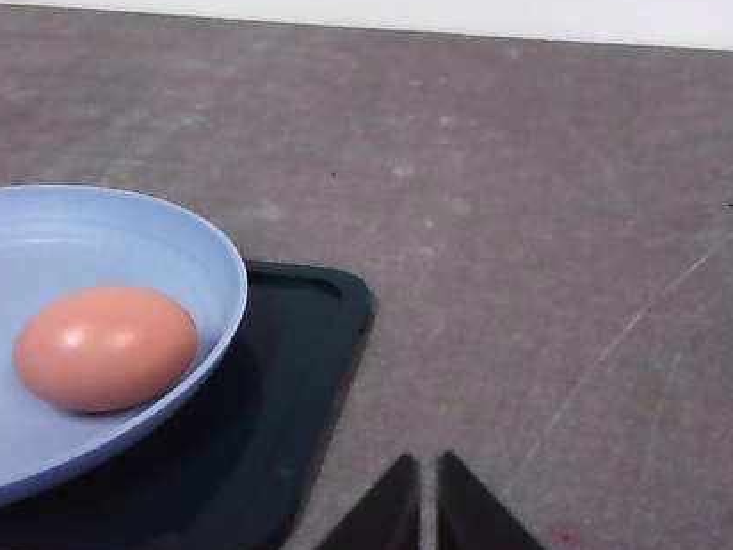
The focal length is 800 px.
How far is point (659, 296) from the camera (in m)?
0.37
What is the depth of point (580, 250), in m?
0.40
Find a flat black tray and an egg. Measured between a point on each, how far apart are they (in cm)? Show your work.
Flat black tray: at (249, 463), depth ≈ 27.3 cm
Egg: at (107, 347), depth ≈ 26.5 cm
Difference in the image plane ≈ 6.0 cm
Depth difference = 27.3 - 26.5 = 0.8 cm
Total distance = √(difference in the image plane² + depth difference²) = √(6.0² + 0.8²) = 6.1 cm
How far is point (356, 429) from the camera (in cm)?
29.5
